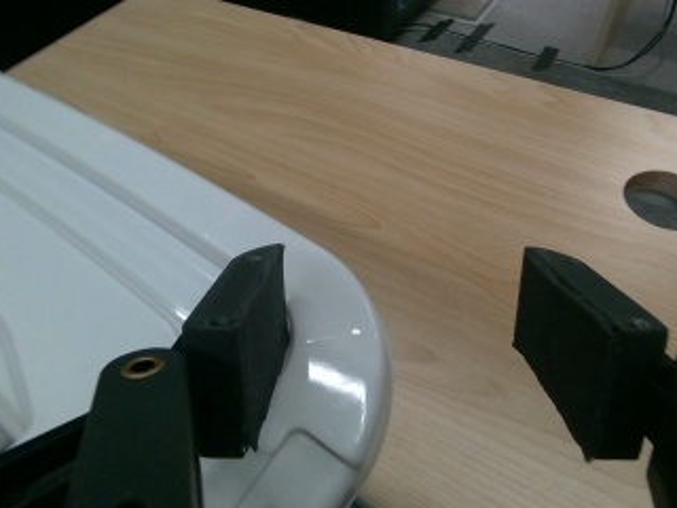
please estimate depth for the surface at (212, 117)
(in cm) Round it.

approx. 37 cm

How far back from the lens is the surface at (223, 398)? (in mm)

approx. 70 mm

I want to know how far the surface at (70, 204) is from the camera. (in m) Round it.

approx. 0.16 m

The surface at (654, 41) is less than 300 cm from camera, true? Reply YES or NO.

YES

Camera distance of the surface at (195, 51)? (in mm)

approx. 427 mm

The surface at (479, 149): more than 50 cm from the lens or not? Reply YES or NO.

NO

